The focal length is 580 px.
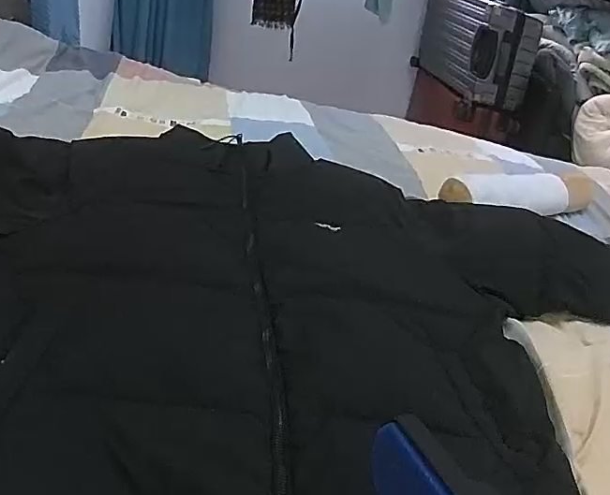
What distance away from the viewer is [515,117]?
2.225 metres

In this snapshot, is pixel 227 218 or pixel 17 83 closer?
pixel 227 218

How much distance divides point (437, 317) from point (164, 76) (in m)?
0.834

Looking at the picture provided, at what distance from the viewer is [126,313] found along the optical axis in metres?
0.476

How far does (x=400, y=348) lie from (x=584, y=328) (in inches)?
14.46

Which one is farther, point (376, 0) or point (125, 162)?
point (376, 0)

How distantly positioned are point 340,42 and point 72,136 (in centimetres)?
199.1

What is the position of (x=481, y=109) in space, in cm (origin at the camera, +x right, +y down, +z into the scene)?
(72.4, -53.3, 218.5)

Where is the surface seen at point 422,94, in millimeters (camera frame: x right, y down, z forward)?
(570, -694, 2590)

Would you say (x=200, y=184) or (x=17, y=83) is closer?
(x=200, y=184)

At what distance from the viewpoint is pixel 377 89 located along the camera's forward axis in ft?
8.930

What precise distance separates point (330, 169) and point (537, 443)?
0.477 metres

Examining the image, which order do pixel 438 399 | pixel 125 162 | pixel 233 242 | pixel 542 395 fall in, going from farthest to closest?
pixel 125 162
pixel 233 242
pixel 542 395
pixel 438 399

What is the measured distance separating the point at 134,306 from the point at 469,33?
2.065m

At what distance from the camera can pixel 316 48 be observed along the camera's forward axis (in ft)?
8.438

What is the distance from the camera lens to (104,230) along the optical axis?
58.2cm

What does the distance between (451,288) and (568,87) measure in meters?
1.843

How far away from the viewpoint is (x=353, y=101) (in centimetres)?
273.9

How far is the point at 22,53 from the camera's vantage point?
1.042 metres

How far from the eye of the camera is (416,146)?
1.146 metres

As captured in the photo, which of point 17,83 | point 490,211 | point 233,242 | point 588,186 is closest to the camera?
point 233,242

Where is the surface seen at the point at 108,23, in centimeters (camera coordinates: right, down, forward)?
(-76.8, -93.7, 215.9)

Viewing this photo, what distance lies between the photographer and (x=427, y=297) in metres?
0.623
